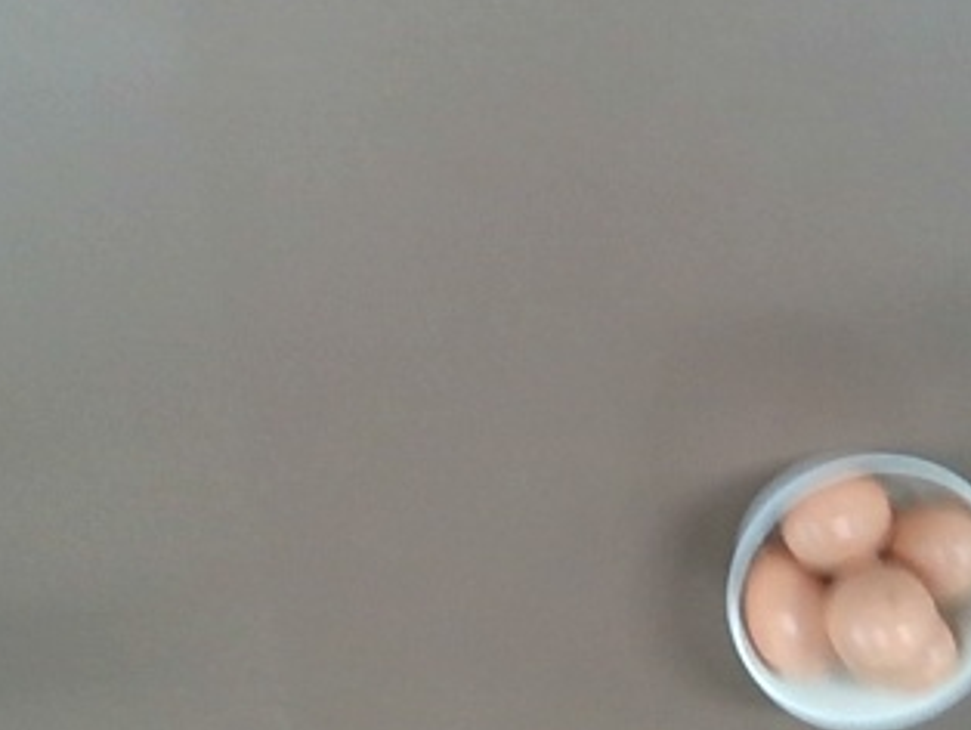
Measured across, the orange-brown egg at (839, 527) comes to 4.5cm.
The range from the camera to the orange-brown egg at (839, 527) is 47.7cm.
